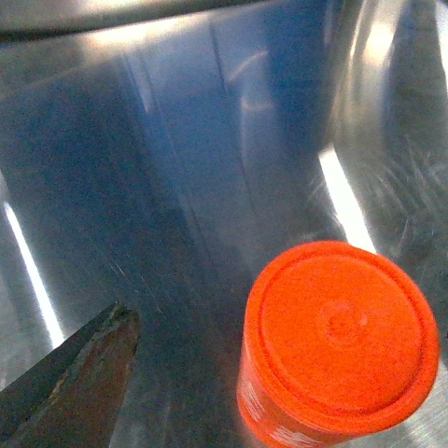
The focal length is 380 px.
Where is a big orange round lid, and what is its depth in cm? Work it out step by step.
Pixel: (341, 331)
Endpoints: (247, 304), (435, 374)
Size in pixels = sqrt((435 - 247)**2 + (374 - 304)**2) = 201 px
True size ~ 4.8 cm
Depth = focal length * true size / size in pixels = 380 * 4.8 / 201 = 9.1 cm
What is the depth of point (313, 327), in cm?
8.8
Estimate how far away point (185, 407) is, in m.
0.16
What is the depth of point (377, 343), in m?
0.09
